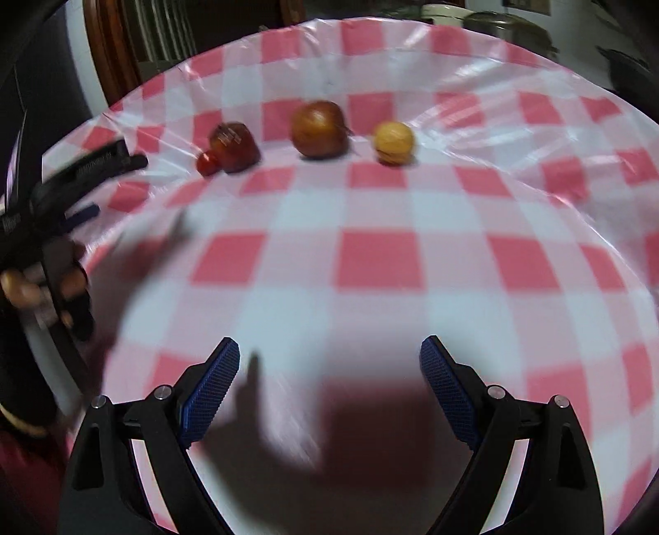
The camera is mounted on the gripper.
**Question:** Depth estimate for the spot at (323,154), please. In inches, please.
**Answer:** About 10.1 inches.

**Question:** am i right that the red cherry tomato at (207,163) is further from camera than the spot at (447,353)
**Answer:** Yep.

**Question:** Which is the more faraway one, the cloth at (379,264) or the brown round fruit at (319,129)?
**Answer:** The brown round fruit.

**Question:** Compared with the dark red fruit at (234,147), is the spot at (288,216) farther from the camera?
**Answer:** Nope.

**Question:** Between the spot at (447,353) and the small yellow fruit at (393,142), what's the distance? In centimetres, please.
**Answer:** About 21.1 centimetres.

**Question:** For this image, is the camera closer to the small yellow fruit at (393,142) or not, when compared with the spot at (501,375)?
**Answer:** Nope.

